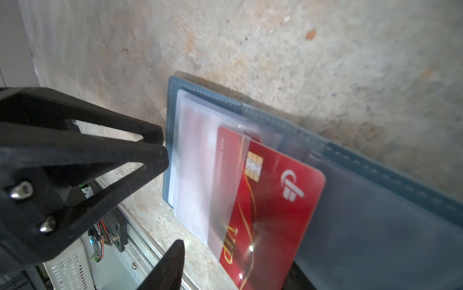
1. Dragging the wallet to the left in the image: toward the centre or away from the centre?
toward the centre
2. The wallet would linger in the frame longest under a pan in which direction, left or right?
right
